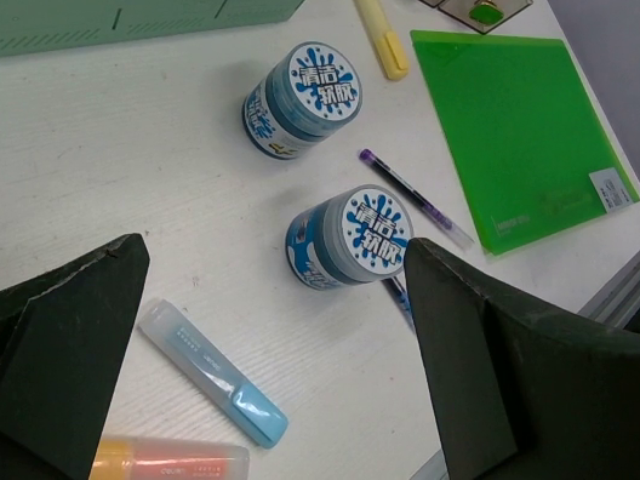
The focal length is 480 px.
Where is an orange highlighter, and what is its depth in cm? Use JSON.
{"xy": [125, 458], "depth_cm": 25.5}
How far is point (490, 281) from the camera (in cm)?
10.4
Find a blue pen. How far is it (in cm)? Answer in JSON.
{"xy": [394, 291], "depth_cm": 39.3}
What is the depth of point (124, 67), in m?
0.334
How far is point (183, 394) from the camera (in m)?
0.294
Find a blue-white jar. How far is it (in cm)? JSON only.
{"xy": [349, 240], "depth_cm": 30.2}
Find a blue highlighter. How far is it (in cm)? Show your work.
Position in the image: (169, 329)
Edge pixels: (151, 312), (279, 438)
Span in pixels = sqrt((279 - 151)^2 + (438 - 312)^2) = 180 px
Real span ≈ 11.5 cm
Depth = focal length * real span / span in pixels = 480 * 11.5 / 180 = 30.7 cm
